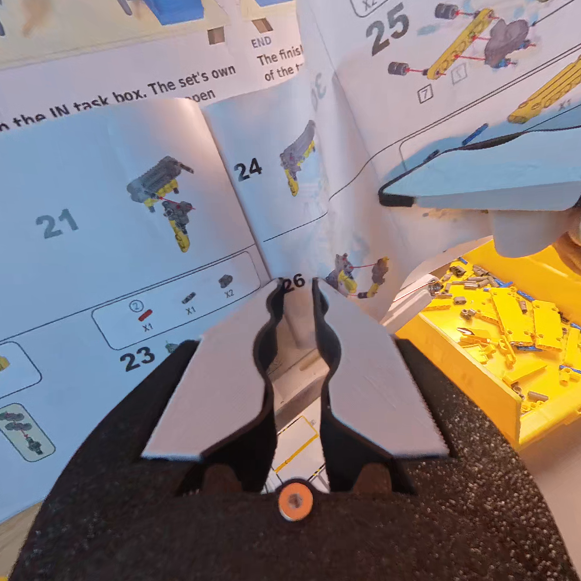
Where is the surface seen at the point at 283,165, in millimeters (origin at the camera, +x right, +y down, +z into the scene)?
(-3, -60, 151)

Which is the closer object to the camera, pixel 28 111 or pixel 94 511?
pixel 94 511

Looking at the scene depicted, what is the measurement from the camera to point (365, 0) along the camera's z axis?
0.12m

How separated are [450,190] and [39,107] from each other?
0.496 feet

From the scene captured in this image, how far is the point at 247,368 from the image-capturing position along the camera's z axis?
8.4cm

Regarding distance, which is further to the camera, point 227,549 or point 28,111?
point 28,111

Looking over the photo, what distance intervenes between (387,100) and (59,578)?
0.16 m

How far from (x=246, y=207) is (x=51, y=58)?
8.3 centimetres

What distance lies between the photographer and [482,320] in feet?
1.16

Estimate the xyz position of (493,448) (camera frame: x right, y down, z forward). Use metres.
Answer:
(0.045, 0.035, 0.060)

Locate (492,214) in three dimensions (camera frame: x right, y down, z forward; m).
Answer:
(0.085, -0.031, 0.123)

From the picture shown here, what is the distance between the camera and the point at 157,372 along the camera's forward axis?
0.08 meters

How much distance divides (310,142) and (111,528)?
0.16 m

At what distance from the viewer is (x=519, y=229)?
12.5 cm

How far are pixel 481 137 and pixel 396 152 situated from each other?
3.1 cm

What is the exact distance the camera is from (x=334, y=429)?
0.223 feet

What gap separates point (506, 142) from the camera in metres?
0.10

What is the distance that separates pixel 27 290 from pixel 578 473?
15.31 inches

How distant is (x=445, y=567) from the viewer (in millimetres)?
40

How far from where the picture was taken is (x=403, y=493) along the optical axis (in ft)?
0.19
